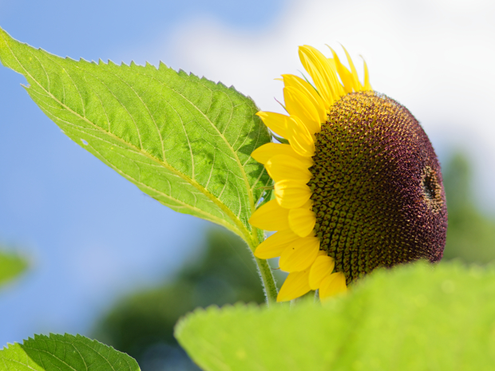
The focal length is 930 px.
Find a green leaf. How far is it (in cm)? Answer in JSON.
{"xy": [155, 129], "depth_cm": 48.6}
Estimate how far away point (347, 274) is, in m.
0.522
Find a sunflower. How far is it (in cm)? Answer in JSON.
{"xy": [345, 180], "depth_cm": 53.1}
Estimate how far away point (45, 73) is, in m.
0.465
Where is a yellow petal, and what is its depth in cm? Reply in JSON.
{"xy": [321, 73], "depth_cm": 55.2}
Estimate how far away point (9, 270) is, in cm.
43.3
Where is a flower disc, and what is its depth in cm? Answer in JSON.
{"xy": [375, 187], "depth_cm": 53.7}
